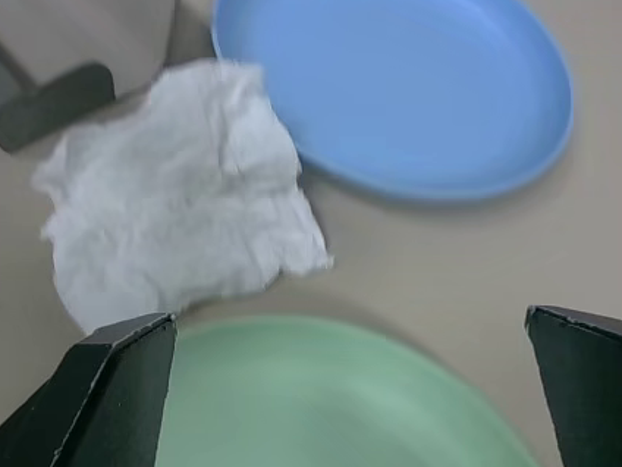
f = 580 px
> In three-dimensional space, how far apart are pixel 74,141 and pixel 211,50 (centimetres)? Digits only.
9.2
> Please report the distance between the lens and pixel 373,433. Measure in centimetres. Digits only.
21.0
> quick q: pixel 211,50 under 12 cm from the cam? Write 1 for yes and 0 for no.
0
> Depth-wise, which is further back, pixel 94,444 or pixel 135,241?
pixel 135,241
